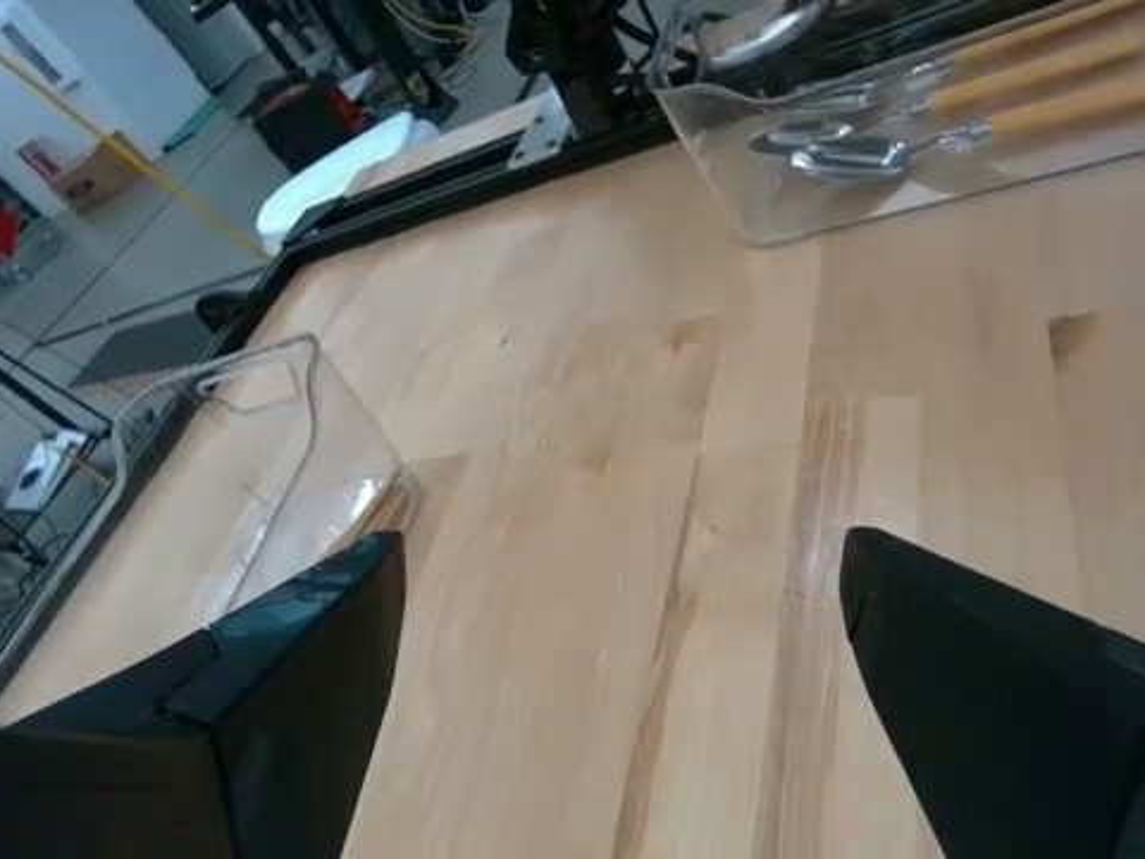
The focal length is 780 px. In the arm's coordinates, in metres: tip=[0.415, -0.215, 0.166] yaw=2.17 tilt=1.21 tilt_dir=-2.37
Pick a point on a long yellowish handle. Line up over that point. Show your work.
Long yellowish handle: at (1115, 96)
Spot straight below the gripper: below the picture
Gap right in the picture ~ 0.218 m
Gap up in the picture ~ 0.305 m
Picture right, in the arm's axes = (cos(yaw), sin(yaw)) = (cos(2.17), sin(2.17)) = (-0.564, 0.826)
Picture up, in the arm's axes = (-sin(yaw), cos(yaw)) = (-0.826, -0.564)
Move = gap right * picture right + gap up * picture up = 0.218 * (-0.564, 0.826) + 0.305 * (-0.826, -0.564) = (-0.375, 0.008) m
Target = tip + move = (0.415, -0.215) + (-0.375, 0.008) = (0.040, -0.207) m
Length of the move = sqrt((-0.375)**2 + 0.008**2) = 0.375 m
Already lined up (within 0.02 m)? 0.375 >= 0.02, so no
